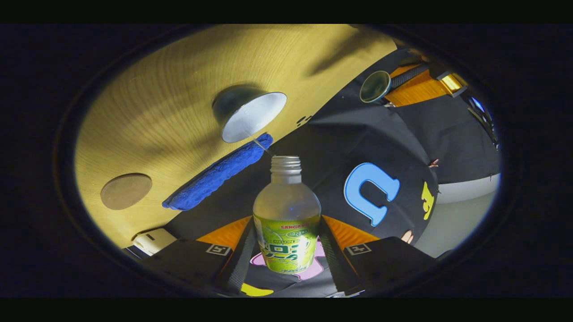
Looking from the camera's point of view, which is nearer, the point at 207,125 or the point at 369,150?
the point at 207,125

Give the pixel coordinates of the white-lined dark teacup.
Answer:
(250,115)

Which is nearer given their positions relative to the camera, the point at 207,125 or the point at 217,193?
the point at 207,125

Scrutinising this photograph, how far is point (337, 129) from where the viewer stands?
579mm

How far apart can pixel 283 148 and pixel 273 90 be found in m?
0.362

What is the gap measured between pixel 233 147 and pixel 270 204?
0.701 ft

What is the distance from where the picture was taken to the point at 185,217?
341mm

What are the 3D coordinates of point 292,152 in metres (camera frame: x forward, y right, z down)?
(0.543, 0.023, -0.089)

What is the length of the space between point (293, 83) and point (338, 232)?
278mm

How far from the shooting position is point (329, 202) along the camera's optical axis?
45.6 centimetres

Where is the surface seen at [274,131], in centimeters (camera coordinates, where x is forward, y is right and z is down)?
(41.0, -4.0, -14.3)

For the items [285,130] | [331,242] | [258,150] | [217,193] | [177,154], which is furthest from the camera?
[285,130]

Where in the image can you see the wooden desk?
[157,112]

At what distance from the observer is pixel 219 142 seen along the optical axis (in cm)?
21.2

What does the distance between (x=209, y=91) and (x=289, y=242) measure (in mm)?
185

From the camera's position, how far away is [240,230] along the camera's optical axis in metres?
0.107

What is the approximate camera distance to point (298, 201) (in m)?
0.112

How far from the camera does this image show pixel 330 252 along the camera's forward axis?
3.30 inches

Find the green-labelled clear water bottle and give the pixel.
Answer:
(286, 214)

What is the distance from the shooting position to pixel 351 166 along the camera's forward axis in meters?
0.545
